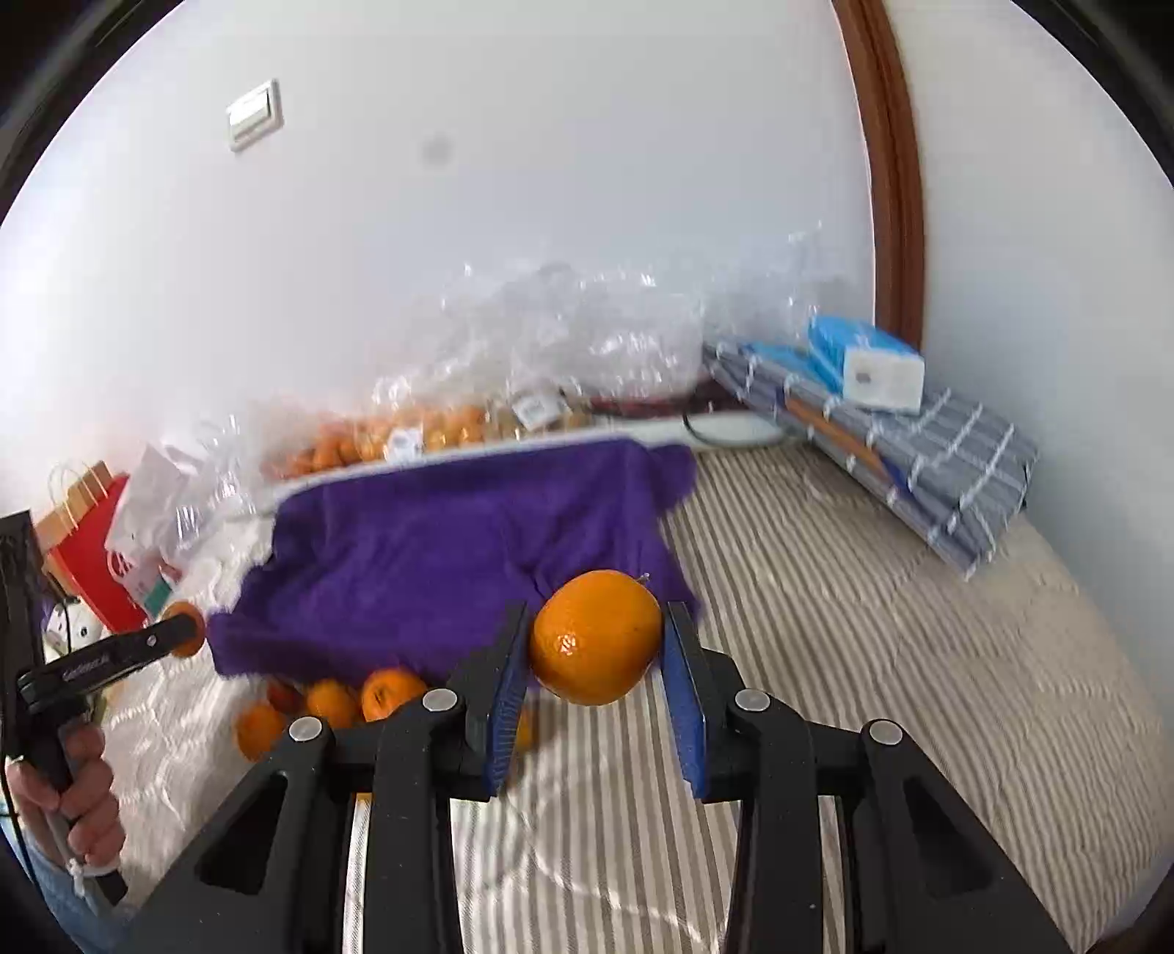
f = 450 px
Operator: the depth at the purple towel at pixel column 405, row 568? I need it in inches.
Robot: That's 13.1 in.
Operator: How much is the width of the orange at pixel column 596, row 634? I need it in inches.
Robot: Around 1.2 in across.
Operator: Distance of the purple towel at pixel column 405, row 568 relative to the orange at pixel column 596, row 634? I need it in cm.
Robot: Just about 27.6 cm.
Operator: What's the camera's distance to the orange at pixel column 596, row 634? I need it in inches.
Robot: About 4.0 in.
